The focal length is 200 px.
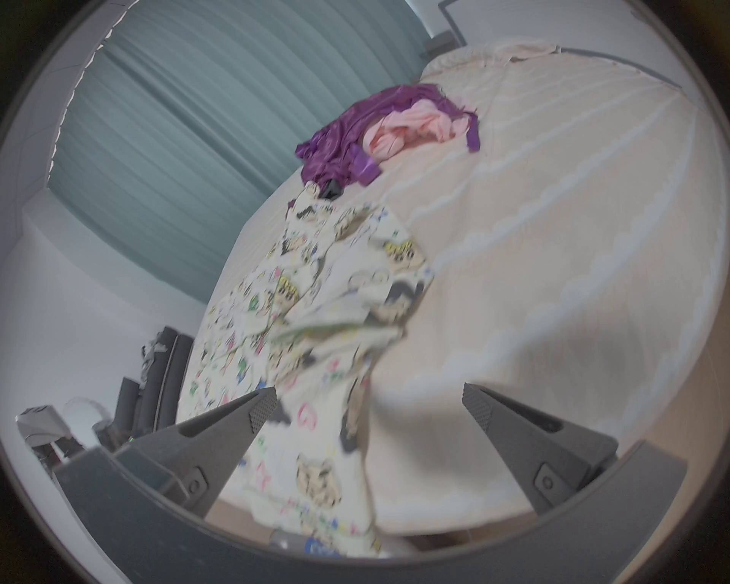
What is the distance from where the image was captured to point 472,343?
109 mm

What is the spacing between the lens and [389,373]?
12.9 centimetres

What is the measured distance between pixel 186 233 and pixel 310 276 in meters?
2.000

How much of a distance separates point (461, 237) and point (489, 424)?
0.448 ft

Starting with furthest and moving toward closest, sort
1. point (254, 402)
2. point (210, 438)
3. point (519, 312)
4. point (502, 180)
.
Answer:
1. point (502, 180)
2. point (519, 312)
3. point (254, 402)
4. point (210, 438)

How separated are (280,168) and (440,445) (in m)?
1.713

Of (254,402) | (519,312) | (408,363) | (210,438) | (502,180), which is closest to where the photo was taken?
(210,438)

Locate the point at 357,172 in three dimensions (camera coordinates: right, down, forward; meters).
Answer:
(-0.012, -0.209, 0.311)

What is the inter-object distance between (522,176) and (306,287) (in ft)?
0.915

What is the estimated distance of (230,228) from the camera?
151.5 cm

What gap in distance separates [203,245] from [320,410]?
212.0cm

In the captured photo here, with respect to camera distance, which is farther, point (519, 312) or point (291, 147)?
point (291, 147)

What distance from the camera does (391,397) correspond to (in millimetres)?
119

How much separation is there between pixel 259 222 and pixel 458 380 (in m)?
0.972

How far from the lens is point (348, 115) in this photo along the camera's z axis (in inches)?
13.13

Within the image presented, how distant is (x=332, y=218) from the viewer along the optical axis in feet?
0.901

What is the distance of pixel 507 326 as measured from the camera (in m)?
0.101

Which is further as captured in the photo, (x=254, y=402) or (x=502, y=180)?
(x=502, y=180)

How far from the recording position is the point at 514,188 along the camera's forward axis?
0.141 metres

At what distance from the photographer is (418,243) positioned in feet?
0.579

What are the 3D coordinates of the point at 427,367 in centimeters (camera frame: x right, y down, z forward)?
(4.1, 4.8, 11.8)

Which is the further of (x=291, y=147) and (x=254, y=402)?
(x=291, y=147)

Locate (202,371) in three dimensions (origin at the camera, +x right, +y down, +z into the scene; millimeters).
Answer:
(-386, 189, 368)
